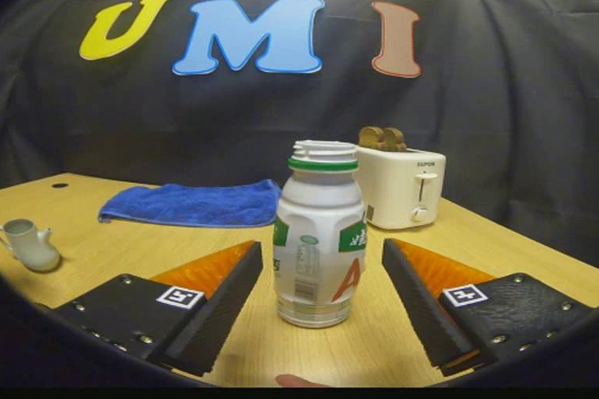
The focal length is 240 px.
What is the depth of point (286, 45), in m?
0.50
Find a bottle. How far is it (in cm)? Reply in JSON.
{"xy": [321, 228], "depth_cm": 13.5}
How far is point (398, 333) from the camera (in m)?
0.14
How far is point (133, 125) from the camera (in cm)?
51.4
